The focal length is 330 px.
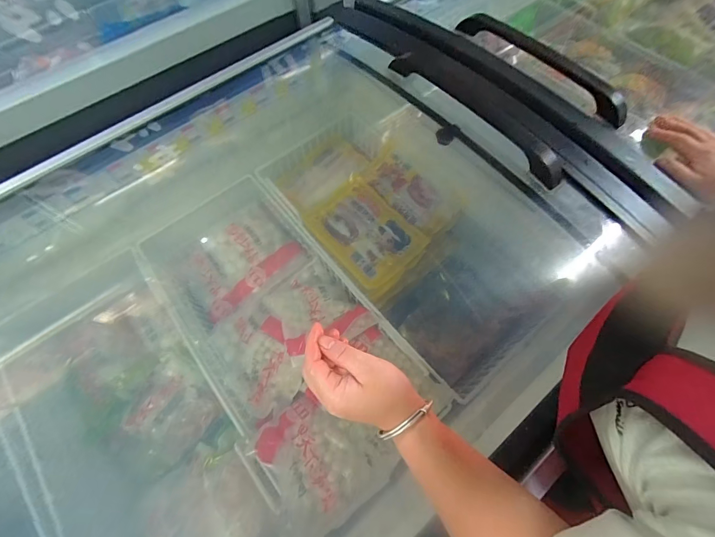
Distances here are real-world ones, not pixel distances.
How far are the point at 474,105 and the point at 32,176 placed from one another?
0.727 meters

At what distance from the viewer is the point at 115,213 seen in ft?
2.034

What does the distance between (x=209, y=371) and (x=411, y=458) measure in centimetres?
41.1

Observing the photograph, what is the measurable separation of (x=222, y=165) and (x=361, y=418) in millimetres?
606

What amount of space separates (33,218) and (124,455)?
1.501 ft

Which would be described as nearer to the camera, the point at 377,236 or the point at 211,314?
the point at 377,236

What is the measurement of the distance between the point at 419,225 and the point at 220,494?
0.582 meters

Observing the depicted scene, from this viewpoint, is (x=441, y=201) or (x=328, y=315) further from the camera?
(x=441, y=201)

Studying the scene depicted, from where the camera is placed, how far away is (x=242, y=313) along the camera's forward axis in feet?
2.340

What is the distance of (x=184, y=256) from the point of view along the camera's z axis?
756 mm

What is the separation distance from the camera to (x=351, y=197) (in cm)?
69.7

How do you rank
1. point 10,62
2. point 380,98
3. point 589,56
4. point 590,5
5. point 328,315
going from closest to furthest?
point 328,315 → point 380,98 → point 589,56 → point 10,62 → point 590,5

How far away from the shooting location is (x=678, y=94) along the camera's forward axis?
0.898 m

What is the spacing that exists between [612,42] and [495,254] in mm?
875

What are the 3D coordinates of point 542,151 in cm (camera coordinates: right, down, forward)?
(26.9, -17.1, 47.5)

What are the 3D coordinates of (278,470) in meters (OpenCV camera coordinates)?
(-0.118, 0.304, 0.492)

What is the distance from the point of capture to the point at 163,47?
2.308ft

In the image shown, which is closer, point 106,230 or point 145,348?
point 106,230

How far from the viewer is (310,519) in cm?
45.1

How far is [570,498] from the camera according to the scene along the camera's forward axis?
345 millimetres

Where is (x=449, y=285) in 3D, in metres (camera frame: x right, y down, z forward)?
(0.215, 0.041, 0.762)

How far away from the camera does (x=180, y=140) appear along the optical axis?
62.2 centimetres

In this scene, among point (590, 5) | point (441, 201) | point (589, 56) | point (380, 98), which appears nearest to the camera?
point (441, 201)
